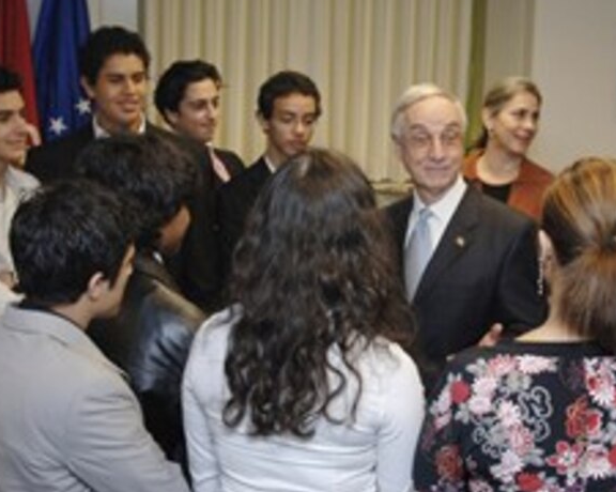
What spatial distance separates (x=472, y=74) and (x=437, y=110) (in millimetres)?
3148

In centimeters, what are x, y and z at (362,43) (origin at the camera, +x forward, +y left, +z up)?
(583, -27, 102)

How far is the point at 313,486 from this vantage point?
1.80m

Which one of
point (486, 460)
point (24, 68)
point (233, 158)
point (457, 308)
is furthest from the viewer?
point (24, 68)

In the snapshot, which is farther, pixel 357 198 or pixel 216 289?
pixel 216 289

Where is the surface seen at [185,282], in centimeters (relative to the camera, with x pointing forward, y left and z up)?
(351, 37, -11)

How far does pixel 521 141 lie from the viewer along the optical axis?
3.74 metres

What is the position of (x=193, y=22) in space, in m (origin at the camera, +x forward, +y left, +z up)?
(5.72, 0.56, 1.09)

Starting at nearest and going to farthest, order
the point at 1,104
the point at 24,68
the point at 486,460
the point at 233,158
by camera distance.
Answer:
1. the point at 486,460
2. the point at 1,104
3. the point at 233,158
4. the point at 24,68

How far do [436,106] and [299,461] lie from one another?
139 centimetres

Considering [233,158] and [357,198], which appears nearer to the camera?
[357,198]

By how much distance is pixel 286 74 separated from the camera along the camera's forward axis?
3.96 metres

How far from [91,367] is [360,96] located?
13.8 ft

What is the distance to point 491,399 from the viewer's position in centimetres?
169

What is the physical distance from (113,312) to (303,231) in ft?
1.49

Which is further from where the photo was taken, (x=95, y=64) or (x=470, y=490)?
(x=95, y=64)

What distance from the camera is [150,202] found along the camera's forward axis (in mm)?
2218

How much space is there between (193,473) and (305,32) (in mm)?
4087

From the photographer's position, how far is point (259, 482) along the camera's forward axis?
183cm

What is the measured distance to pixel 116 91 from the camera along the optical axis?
384cm

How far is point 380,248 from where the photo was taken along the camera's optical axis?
1.79 m

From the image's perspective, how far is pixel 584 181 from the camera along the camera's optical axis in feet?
5.98

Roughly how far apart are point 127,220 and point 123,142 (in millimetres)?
333
